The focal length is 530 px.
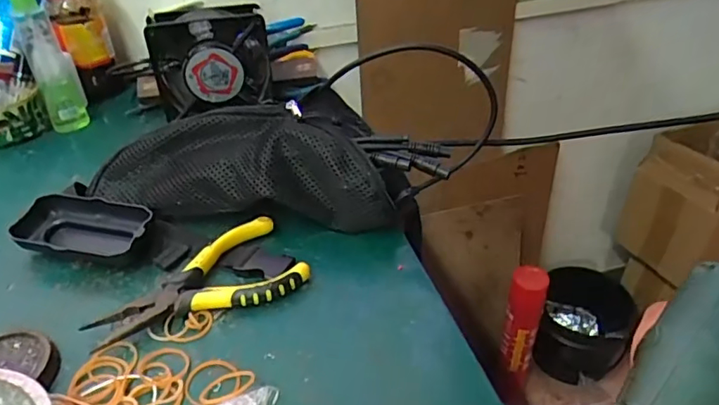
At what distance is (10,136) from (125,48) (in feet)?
0.619

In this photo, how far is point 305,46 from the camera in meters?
0.710

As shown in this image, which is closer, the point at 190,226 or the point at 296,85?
the point at 190,226

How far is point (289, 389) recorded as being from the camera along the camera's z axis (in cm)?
32.3

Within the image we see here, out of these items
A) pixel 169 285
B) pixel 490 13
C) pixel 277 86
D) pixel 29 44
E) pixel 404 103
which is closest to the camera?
pixel 169 285

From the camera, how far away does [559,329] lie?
1.093 m

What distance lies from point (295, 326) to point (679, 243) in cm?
89.0

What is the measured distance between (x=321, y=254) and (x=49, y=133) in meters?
0.365

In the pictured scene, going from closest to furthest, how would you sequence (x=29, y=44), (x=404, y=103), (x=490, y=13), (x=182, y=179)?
(x=182, y=179) < (x=29, y=44) < (x=404, y=103) < (x=490, y=13)

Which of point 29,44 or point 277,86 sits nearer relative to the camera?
point 29,44

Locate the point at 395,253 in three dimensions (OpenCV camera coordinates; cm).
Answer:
(2.9, 4.0, 41.9)

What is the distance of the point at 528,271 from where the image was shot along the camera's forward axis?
95.3 cm

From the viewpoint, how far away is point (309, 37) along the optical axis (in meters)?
0.722

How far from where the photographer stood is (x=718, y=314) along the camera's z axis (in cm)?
21.0

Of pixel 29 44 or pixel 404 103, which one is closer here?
pixel 29 44

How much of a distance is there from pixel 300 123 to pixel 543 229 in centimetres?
85.8

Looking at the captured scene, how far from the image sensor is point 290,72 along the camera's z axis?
609 mm

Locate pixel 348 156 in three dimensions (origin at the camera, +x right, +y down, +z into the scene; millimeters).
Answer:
(-9, -36, 410)

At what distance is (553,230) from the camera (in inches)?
45.73

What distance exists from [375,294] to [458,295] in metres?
0.723

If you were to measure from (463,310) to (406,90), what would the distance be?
50.9 centimetres

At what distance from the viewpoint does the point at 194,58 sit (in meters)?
0.526

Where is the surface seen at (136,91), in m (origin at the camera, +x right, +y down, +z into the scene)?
(-0.251, -0.126, 0.591)
